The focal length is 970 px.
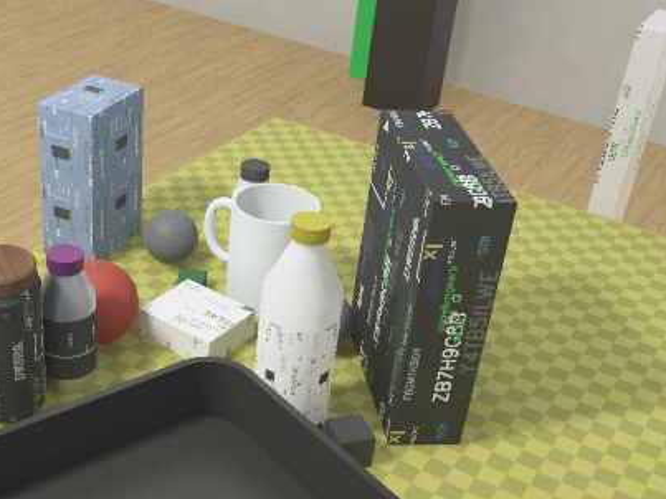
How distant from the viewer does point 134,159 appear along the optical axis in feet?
3.27

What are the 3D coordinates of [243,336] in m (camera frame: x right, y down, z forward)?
(-0.082, 0.080, 0.892)

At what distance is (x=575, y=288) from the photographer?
105.7cm

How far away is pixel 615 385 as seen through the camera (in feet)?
2.99

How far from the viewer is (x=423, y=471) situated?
2.549ft

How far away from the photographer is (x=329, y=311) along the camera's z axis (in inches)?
28.41

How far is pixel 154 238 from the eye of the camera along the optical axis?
971mm

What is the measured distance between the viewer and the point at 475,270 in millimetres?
724

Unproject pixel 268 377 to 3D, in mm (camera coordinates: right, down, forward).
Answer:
(-50, 99, 751)

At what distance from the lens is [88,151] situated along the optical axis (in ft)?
2.99

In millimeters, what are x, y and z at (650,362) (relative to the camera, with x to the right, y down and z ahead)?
(295, 107, 951)

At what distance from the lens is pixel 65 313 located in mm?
760
